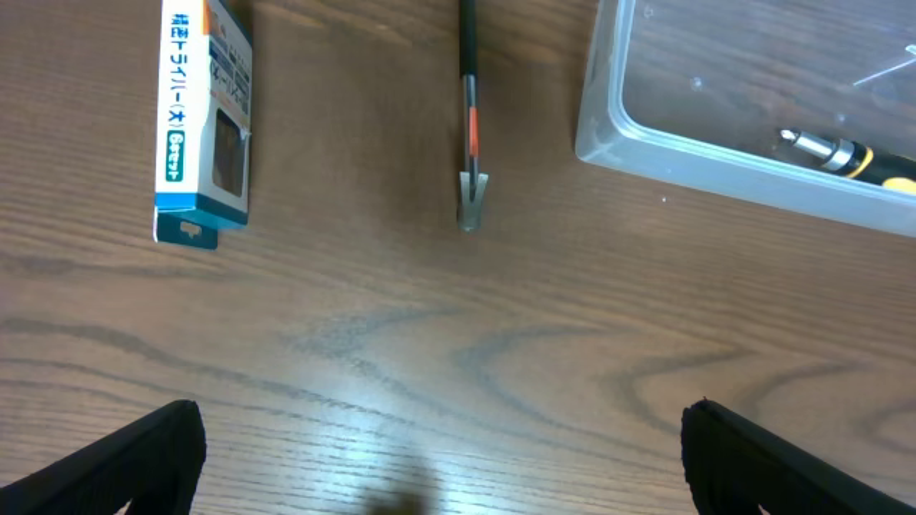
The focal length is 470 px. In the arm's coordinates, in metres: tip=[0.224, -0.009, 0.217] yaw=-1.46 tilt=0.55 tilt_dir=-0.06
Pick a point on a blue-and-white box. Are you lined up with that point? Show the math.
Blue-and-white box: at (205, 42)
Going straight down, the gripper lands at: (426, 333)
Offset right in the image ≈ -0.124 m
Offset up in the image ≈ 0.160 m
Image right, in the arm's axes = (cos(yaw), sin(yaw)) = (cos(-1.46), sin(-1.46)) = (0.111, -0.994)
Image up, in the arm's axes = (-sin(yaw), cos(yaw)) = (0.994, 0.111)
Move = offset right * image right + offset up * image up = -0.124 * (0.111, -0.994) + 0.160 * (0.994, 0.111) = (0.145, 0.141) m
Target = tip + move = (0.224, -0.009) + (0.145, 0.141) = (0.369, 0.132) m
Distance to move = sqrt(0.145^2 + 0.141^2) = 0.202 m
Lined up (within 0.02 m)? 0.202 >= 0.02, so no
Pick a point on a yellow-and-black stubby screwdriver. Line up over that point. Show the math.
Yellow-and-black stubby screwdriver: at (860, 163)
Going straight down, the gripper lands at: (426, 333)
Offset right in the image ≈ 0.319 m
Offset up in the image ≈ 0.127 m
Image right, in the arm's axes = (cos(yaw), sin(yaw)) = (cos(-1.46), sin(-1.46)) = (0.111, -0.994)
Image up, in the arm's axes = (-sin(yaw), cos(yaw)) = (0.994, 0.111)
Move = offset right * image right + offset up * image up = 0.319 * (0.111, -0.994) + 0.127 * (0.994, 0.111) = (0.162, -0.303) m
Target = tip + move = (0.224, -0.009) + (0.162, -0.303) = (0.386, -0.312) m
Distance to move = sqrt(0.162^2 + (-0.303)^2) = 0.344 m
Lined up already (within 0.02 m)? 0.344 >= 0.02, so no
